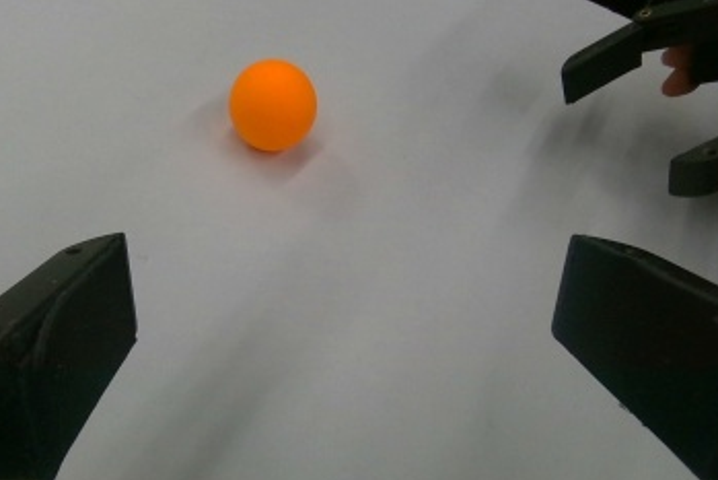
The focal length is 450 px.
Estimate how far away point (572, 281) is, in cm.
8.8
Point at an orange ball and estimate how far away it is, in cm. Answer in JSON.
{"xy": [272, 99], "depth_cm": 19.0}
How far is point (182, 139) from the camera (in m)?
0.212
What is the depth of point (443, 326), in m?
0.185
